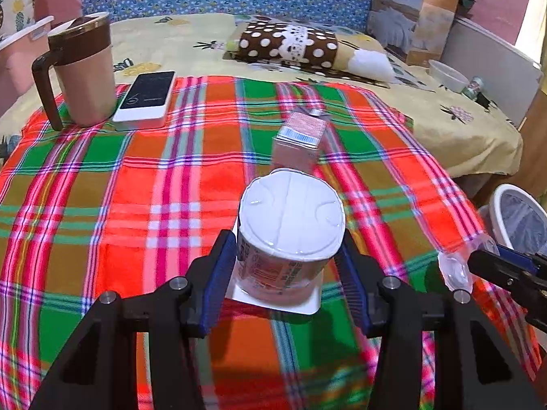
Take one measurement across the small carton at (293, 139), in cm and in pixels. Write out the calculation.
Physical size ≈ 3.5 cm
Endpoints: (276, 135), (321, 146)
Size in pixels = √((321 − 276)² + (146 − 135)²) = 46 px
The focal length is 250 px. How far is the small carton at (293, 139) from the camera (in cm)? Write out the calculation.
Distance from the camera = focal length × physical size / size in pixels = 250 × 3.5 / 46 = 19.0 cm
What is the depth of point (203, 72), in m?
0.571
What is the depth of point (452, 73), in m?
1.001
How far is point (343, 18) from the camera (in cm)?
123.3
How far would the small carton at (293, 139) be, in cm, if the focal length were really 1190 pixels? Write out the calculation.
Distance from the camera = focal length × physical size / size in pixels = 1190 × 3.5 / 46 = 90.5 cm
